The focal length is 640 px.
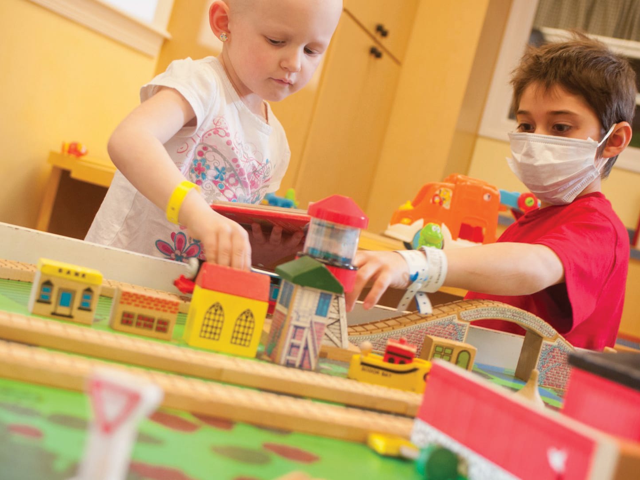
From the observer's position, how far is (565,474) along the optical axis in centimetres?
44

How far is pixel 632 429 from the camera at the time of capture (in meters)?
0.46

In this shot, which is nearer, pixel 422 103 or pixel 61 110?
pixel 61 110

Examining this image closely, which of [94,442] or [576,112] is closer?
[94,442]

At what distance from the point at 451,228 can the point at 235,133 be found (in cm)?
99

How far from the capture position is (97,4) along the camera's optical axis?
7.31 ft

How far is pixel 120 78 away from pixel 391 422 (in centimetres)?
218

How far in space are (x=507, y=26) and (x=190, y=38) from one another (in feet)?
6.62

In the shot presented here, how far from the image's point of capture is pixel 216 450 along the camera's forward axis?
1.43 feet

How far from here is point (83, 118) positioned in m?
2.36

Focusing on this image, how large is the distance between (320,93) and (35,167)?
116 centimetres

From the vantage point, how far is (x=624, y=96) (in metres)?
1.28

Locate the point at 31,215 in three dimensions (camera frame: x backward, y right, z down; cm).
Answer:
(-228, -104, -9)

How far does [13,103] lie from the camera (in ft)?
6.91

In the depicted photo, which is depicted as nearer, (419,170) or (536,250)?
(536,250)

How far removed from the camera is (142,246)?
1283 millimetres

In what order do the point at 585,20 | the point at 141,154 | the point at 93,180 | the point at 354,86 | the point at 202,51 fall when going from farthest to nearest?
the point at 585,20
the point at 354,86
the point at 202,51
the point at 93,180
the point at 141,154

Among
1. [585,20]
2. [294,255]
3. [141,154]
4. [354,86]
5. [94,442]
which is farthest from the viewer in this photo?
[585,20]

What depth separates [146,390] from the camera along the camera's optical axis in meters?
0.29

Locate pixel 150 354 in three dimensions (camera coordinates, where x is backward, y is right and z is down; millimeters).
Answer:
(-553, -147, 99)

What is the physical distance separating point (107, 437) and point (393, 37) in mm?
3219

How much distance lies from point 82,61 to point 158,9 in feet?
1.38

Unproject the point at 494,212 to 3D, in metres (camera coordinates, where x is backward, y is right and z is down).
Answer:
(-2.07, 0.56, -0.09)
